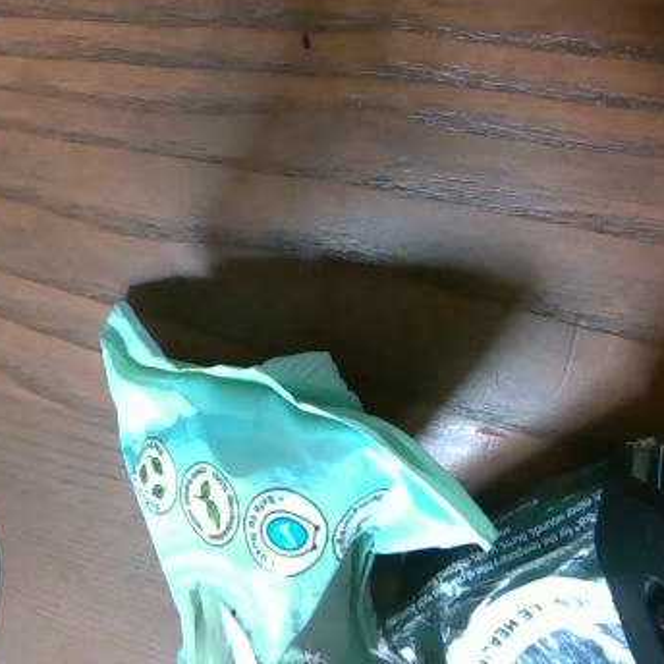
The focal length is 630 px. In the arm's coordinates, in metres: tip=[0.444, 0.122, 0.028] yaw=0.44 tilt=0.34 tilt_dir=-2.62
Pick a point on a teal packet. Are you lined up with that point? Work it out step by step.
Teal packet: pixel (286, 487)
Spot straight below the gripper: (287, 519)
Offset right in the picture: about -0.001 m
Offset up in the picture: about 0.005 m
Picture right, in the arm's axes = (cos(yaw), sin(yaw)) = (cos(0.44), sin(0.44)) = (0.905, 0.426)
Picture up, in the arm's axes = (-sin(yaw), cos(yaw)) = (-0.426, 0.905)
Move = offset right * picture right + offset up * picture up = -0.001 * (0.905, 0.426) + 0.005 * (-0.426, 0.905) = (-0.003, 0.004) m
New position = tip + move = (0.444, 0.122) + (-0.003, 0.004) = (0.441, 0.126) m
Distance to move = sqrt((-0.003)^2 + 0.004^2) = 0.005 m
Lined up (within 0.02 m)? 0.005 < 0.02, so yes
